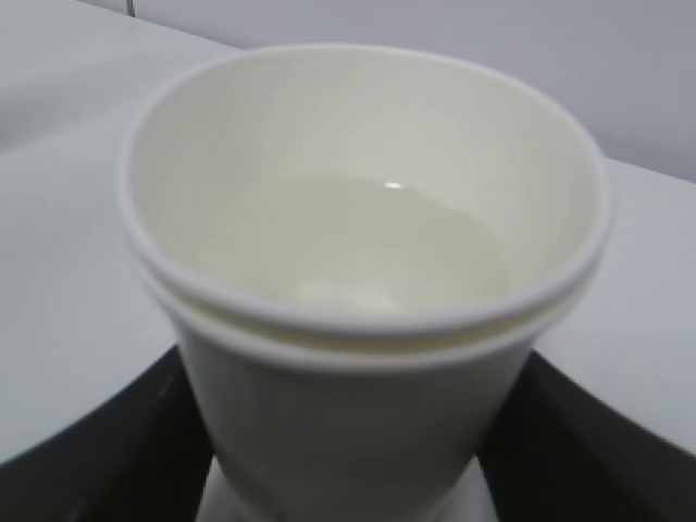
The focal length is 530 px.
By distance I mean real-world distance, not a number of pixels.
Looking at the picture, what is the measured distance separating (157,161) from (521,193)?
0.063 meters

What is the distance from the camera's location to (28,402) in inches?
5.40

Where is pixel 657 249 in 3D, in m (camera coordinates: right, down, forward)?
(0.117, 0.003, 0.205)

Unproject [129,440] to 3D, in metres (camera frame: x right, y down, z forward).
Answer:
(-0.030, 0.027, 0.073)

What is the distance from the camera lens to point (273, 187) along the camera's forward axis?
0.115 meters

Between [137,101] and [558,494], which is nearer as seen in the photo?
[558,494]

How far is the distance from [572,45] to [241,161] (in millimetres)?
239

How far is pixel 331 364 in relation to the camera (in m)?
0.061

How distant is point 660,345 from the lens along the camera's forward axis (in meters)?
0.164

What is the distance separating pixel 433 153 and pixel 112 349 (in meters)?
0.106

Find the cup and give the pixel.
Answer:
(348, 413)

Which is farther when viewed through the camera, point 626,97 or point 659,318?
point 626,97

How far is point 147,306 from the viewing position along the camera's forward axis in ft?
0.548

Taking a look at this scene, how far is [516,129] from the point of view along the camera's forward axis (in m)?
0.097

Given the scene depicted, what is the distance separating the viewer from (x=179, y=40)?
36.9 centimetres

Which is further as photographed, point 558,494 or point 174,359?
point 174,359

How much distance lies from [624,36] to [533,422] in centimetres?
24.9

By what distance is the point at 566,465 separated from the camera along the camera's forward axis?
75 millimetres
